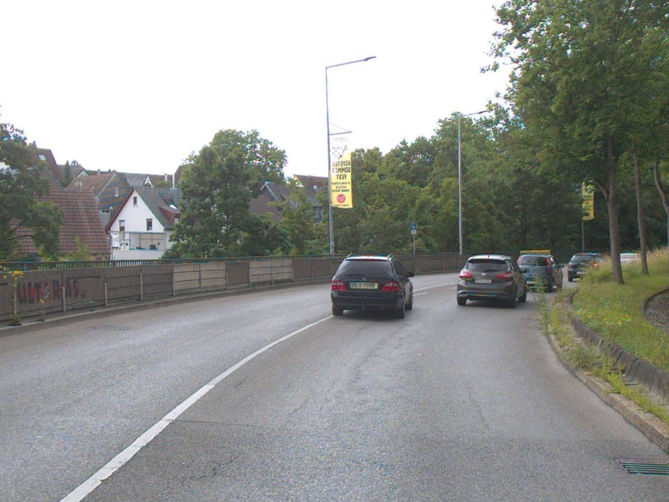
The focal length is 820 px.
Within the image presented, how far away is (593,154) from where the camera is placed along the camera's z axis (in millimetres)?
29959

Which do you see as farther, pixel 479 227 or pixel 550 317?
pixel 479 227

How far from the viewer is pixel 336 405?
8859 millimetres

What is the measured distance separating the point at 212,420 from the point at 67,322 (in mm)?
9677

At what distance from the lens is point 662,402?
8.01 meters

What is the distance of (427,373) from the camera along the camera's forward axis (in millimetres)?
11404

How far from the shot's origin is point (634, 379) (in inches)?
378

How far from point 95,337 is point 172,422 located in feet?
24.9

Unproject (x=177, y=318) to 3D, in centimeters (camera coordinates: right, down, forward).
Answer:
(-361, 148, 1875)

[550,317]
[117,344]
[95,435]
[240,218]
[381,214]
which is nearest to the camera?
[95,435]

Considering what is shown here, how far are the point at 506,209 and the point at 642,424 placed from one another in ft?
235

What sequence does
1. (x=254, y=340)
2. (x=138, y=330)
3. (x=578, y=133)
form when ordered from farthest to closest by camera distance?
(x=578, y=133), (x=138, y=330), (x=254, y=340)

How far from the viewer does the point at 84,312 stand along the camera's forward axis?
18.1 metres

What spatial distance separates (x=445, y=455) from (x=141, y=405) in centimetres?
338

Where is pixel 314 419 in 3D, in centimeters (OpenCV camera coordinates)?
(-19, 160, 812)

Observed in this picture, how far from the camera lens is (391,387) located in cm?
1015

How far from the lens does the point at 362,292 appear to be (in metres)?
19.2

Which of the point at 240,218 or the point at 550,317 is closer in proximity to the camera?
the point at 550,317

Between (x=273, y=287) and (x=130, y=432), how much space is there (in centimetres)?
2345

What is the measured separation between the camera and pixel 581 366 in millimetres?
11176

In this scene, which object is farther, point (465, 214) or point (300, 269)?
point (465, 214)

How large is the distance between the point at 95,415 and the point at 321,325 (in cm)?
994

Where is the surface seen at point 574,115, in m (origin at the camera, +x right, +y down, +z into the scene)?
(8.64, -4.65, 29.60)
